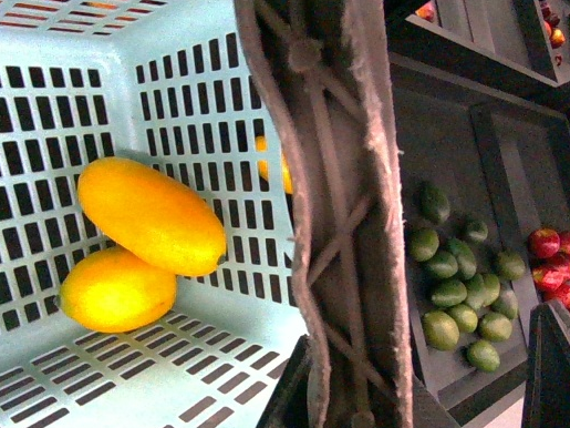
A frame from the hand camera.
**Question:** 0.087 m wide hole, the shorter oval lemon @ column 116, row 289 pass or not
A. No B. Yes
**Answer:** B

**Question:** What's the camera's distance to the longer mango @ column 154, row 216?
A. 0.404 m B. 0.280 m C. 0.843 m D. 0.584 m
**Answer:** B

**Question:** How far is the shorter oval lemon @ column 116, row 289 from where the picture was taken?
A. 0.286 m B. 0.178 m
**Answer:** A

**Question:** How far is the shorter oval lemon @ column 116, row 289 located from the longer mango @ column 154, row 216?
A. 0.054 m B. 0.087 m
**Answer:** A

